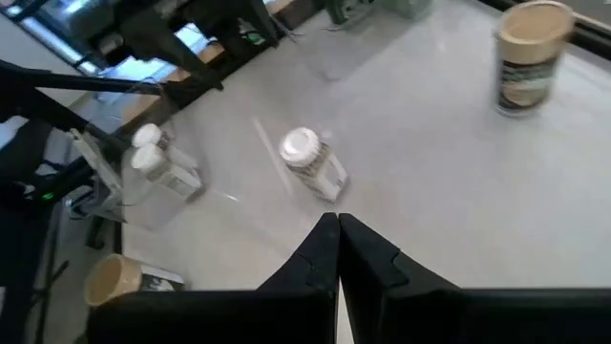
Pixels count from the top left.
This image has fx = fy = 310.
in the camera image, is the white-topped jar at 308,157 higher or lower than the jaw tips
higher
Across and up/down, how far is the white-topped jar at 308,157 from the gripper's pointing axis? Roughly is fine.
left 10 millimeters, down 43 millimeters
